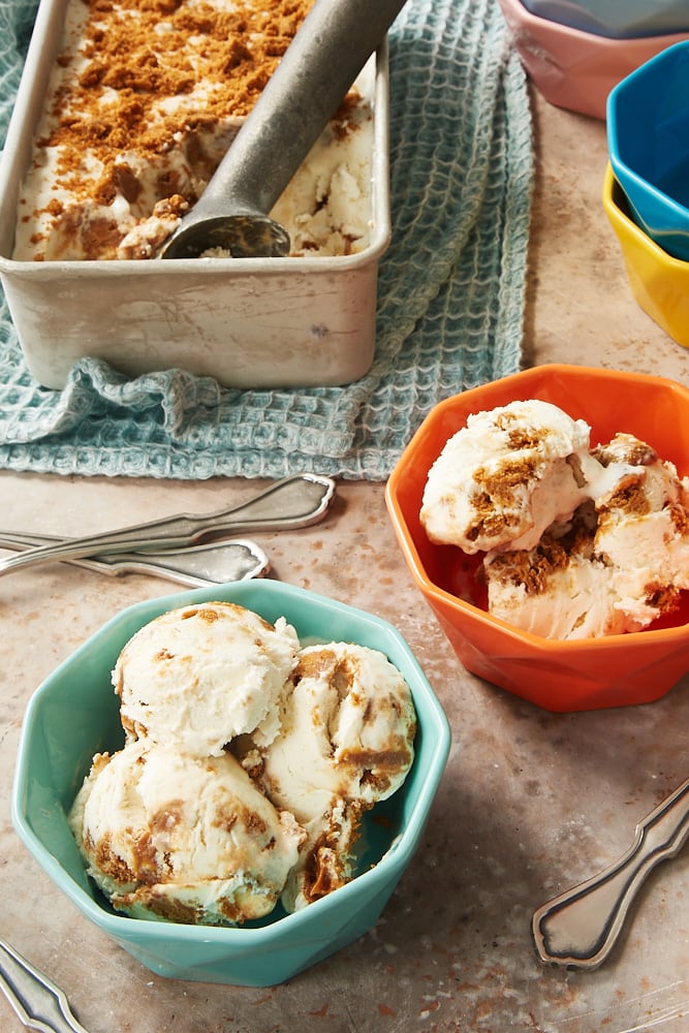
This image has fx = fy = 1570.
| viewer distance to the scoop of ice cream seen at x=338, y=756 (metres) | 0.426 |
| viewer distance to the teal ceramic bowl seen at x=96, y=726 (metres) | 0.456 |
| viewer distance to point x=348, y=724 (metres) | 0.428 |
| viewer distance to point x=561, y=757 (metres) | 0.488 |
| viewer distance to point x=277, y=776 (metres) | 0.430 |
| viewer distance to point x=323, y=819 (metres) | 0.427 |
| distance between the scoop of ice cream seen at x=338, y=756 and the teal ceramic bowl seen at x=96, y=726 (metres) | 0.077 |
